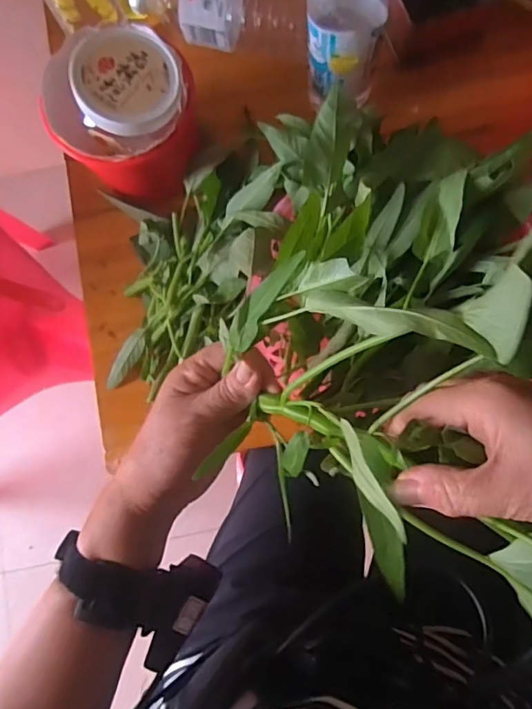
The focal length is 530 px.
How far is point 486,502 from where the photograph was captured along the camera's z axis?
235 millimetres

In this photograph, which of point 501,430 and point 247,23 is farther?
point 247,23

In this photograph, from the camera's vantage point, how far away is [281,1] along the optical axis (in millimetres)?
543

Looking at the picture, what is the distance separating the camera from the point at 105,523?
350 millimetres

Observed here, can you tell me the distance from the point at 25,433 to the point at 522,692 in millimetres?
930

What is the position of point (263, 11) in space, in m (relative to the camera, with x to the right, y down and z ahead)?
(-0.002, -0.365, 0.553)

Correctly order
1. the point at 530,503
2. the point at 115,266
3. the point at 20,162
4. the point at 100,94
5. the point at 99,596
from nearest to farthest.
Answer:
the point at 530,503 → the point at 99,596 → the point at 100,94 → the point at 115,266 → the point at 20,162

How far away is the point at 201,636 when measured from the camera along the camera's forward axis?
47.6cm

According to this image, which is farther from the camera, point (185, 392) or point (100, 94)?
point (100, 94)

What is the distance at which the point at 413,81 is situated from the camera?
571 mm

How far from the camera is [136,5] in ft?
1.78

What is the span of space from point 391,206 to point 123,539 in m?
0.32

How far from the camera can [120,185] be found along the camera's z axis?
499 mm

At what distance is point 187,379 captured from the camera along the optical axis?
1.145ft

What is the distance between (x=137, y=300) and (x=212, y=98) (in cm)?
22.6

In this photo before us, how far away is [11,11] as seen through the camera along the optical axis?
3.120ft

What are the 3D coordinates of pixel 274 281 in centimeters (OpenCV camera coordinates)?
(0.5, -3.9, 28.1)

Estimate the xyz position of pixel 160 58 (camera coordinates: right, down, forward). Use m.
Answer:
(-0.087, -0.245, 0.434)

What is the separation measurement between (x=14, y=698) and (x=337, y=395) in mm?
281

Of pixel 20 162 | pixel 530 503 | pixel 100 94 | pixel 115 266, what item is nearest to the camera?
pixel 530 503

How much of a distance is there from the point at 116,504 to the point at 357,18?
416 millimetres

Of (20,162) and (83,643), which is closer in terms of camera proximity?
(83,643)

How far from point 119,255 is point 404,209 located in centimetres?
28.8
